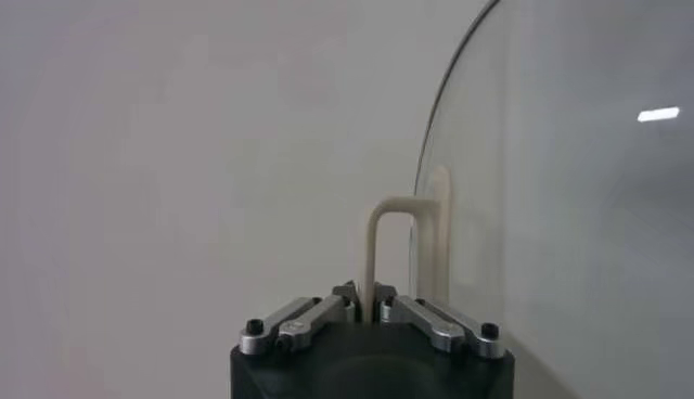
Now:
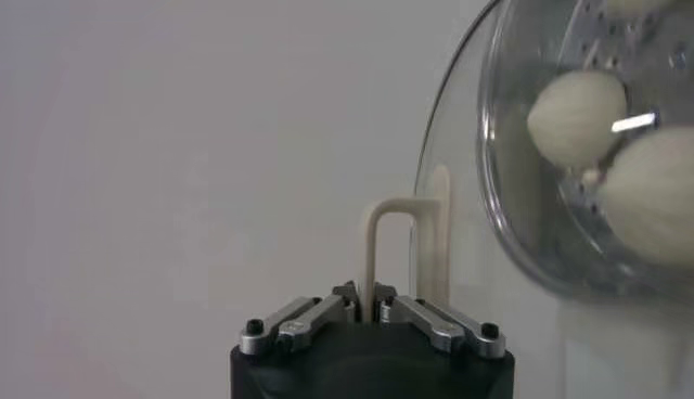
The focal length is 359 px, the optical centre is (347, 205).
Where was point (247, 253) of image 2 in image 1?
[202, 41]
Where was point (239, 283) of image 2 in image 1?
[197, 71]
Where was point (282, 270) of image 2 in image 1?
[236, 55]
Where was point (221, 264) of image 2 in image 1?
[178, 54]
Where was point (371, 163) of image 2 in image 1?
out of view
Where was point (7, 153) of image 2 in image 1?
out of view
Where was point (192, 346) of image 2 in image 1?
[162, 134]
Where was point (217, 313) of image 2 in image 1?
[180, 102]
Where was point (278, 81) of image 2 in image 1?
out of view
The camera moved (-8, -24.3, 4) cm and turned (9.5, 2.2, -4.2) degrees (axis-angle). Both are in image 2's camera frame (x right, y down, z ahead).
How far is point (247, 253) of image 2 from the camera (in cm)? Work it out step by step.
In image 1: (202, 41)
Lens distortion: small
Without the rotation = (202, 41) rotated by (-9.5, -2.2, 4.2) degrees = (205, 97)
Parallax in y = 97 − 253 = -156 px
Pixels from centre = 97 − 205 = -108 px
Depth = (focal length × move down − pixels from centre × move ahead) / parallax = (359 × (-24.3) − (-108) × 4) / (-156) = (-8723.7 − (-432)) / (-156) = -8291.7 / (-156) = 53.2 cm
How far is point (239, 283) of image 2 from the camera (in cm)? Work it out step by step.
In image 1: (197, 71)
Lens distortion: small
Without the rotation = (197, 71) rotated by (-9.5, -2.2, 4.2) degrees = (196, 123)
Parallax in y = 123 − 283 = -160 px
Pixels from centre = 123 − 205 = -82 px
Depth = (focal length × move down − pixels from centre × move ahead) / parallax = (359 × (-24.3) − (-82) × 4) / (-160) = (-8723.7 − (-328)) / (-160) = -8395.7 / (-160) = 52.5 cm
